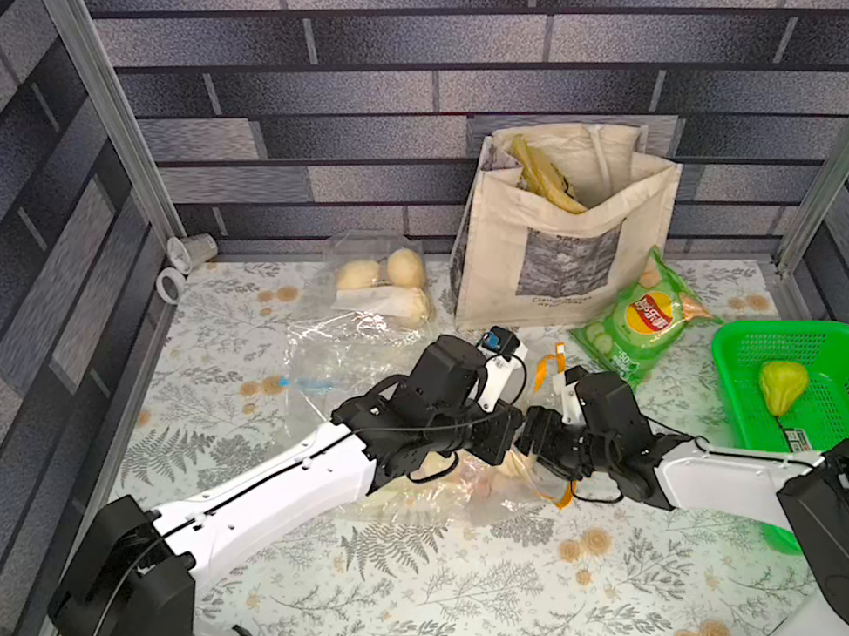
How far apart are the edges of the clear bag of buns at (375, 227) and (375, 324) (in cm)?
23.2
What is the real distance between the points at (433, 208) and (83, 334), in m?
0.616
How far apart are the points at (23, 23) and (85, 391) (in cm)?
51.4
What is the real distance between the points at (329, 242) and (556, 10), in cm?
58.6
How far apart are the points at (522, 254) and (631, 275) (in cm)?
19.8
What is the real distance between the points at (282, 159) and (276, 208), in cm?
11.5
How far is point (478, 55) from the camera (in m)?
0.968
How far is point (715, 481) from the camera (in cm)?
60.5
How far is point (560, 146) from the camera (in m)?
1.083
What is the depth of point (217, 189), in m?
1.156
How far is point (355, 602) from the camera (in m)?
0.836
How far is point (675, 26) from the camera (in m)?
0.934
